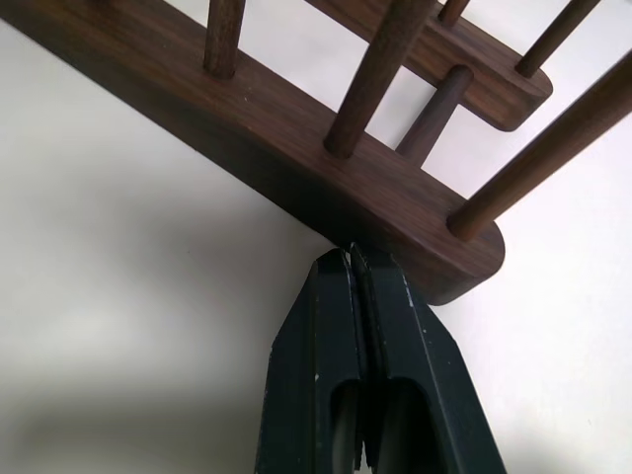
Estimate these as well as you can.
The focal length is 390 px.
distance from camera to the point at (473,345)? -> About 0.104 meters.
distance from camera to the point at (177,220)? -> About 0.100 meters.
distance from camera to the point at (92,46)? -> About 0.105 meters.
distance from camera to the point at (166,50)? -> About 0.106 meters.
distance from camera to the point at (412,243)? -> About 0.090 meters.
